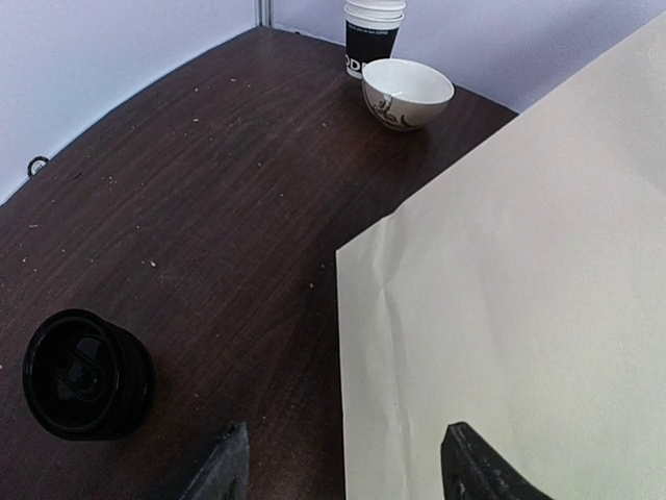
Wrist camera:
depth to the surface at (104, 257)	0.293 metres.
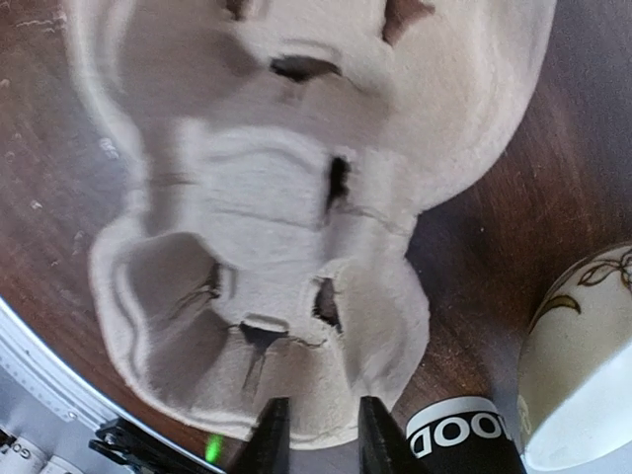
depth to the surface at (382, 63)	0.093 metres.
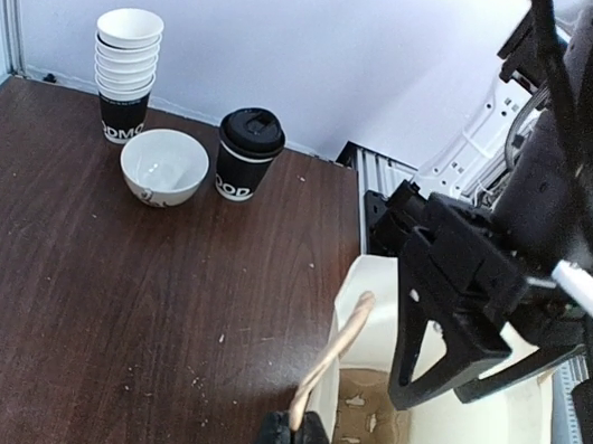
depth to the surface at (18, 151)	0.459 metres.
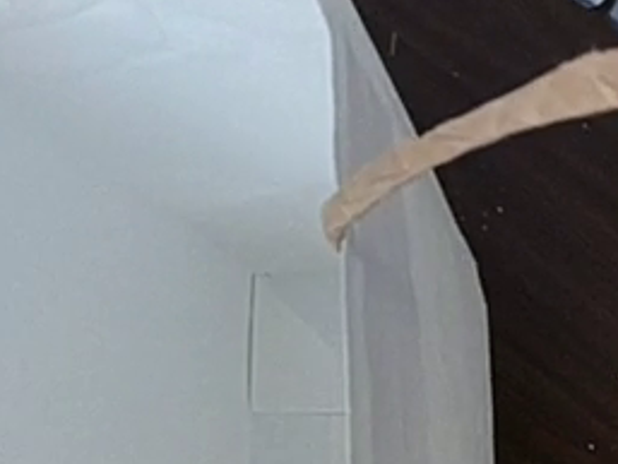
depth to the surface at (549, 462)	0.385 metres.
